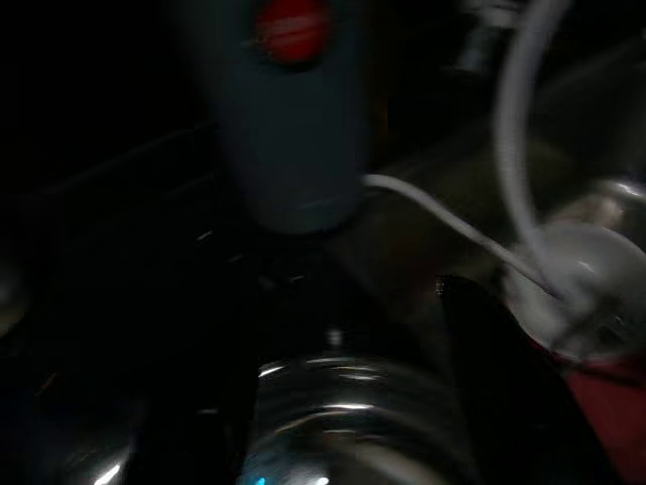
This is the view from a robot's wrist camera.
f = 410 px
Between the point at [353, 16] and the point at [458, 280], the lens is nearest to the point at [458, 280].
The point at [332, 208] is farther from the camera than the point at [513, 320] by 224 millimeters.
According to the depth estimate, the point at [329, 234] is 357 millimeters from the camera.
